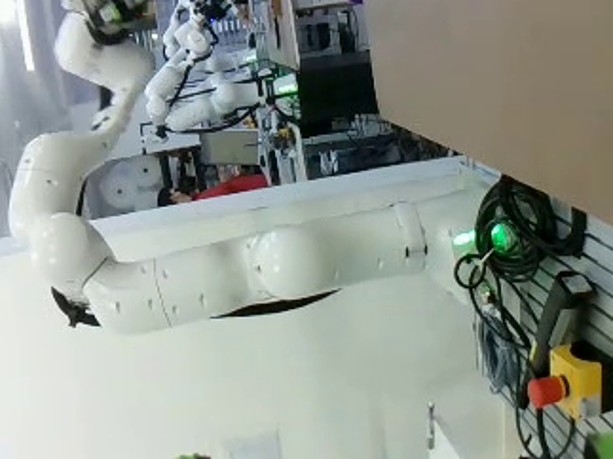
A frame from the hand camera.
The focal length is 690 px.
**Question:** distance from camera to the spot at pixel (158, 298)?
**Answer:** 0.99 meters.

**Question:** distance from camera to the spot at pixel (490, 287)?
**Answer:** 1.01 meters.

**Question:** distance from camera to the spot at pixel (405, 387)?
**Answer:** 1.53 meters.

